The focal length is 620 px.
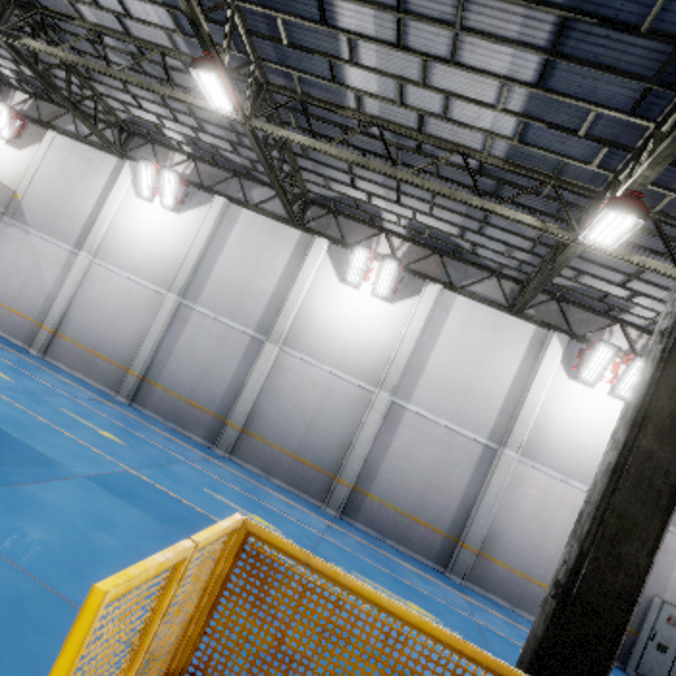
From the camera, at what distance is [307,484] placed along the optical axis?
20.0m

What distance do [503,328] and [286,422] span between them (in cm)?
751

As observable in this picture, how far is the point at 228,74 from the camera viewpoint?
11952 mm

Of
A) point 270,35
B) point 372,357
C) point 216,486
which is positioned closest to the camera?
point 270,35

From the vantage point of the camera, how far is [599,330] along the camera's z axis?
1993 cm

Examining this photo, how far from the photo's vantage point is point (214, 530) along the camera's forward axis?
3.36m

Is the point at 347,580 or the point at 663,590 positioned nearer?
the point at 347,580

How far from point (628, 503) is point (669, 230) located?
10.4 m

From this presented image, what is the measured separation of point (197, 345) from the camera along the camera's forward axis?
20926 millimetres

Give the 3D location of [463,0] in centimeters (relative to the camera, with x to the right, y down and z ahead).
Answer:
(173, -484, 887)

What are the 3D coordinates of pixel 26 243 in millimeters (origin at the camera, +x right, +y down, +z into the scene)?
(-12036, -3636, 22110)

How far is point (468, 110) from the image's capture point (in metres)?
11.8

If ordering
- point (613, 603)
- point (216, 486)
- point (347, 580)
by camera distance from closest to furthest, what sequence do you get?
point (347, 580) → point (613, 603) → point (216, 486)

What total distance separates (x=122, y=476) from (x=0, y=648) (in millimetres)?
6997

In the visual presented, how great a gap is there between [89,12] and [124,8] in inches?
68.6

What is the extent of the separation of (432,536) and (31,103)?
21914 mm

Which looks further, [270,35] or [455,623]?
[455,623]

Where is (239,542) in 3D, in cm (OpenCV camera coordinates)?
(-65, 129, 395)

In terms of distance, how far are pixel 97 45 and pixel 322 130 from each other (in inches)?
269

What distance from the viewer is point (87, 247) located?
21.6 metres

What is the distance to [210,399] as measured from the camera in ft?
67.6

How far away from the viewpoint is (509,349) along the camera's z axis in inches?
789

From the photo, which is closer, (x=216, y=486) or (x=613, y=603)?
(x=613, y=603)
